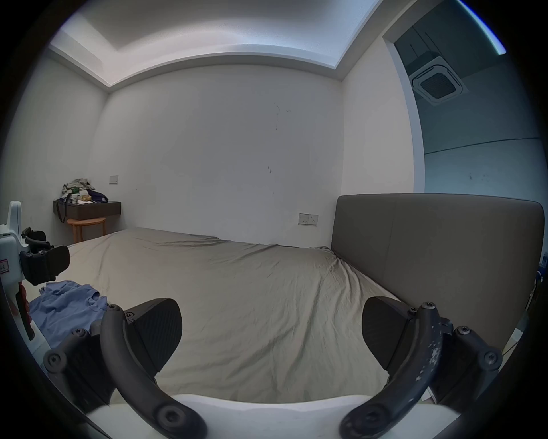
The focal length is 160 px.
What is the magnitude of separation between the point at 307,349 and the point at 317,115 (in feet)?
5.625

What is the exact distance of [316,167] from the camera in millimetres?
1389

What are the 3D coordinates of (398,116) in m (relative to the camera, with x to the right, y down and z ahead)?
(0.743, -0.619, 0.643)

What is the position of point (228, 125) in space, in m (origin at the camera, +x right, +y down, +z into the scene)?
(-0.421, -0.870, 1.287)

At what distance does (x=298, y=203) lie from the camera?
141.5 centimetres

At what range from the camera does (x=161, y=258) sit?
776mm

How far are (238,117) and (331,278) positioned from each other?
4.918 feet

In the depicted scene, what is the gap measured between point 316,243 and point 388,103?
1301 mm

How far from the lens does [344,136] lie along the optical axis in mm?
1368

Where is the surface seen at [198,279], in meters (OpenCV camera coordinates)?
(-0.345, 0.271, 0.660)

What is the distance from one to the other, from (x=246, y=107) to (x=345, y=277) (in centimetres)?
160.6

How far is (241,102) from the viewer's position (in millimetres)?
1265

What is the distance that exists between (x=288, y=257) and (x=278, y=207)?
471 millimetres

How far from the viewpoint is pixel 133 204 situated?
1288 mm

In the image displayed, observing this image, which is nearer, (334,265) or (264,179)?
(334,265)

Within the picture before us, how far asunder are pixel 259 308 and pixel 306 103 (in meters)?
1.697

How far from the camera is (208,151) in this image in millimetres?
1303

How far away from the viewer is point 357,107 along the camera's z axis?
108.7 cm

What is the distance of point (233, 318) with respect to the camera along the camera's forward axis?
17.80 inches

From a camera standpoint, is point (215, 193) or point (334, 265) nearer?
point (334, 265)

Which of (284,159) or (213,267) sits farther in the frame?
(284,159)
